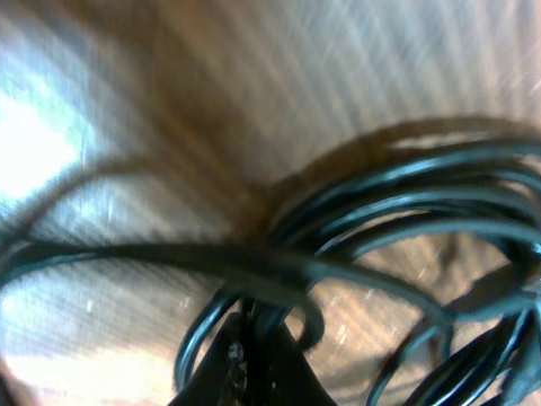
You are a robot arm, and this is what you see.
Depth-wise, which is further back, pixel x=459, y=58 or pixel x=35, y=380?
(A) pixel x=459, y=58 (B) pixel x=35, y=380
B
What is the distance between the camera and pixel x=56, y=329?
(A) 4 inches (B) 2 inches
A
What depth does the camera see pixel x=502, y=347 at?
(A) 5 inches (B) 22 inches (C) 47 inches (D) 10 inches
A
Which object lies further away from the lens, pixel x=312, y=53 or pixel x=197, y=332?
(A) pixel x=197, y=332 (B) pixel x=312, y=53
A
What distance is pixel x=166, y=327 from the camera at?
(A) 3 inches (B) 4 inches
B
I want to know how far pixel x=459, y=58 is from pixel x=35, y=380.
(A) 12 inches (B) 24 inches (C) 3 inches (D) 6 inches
D
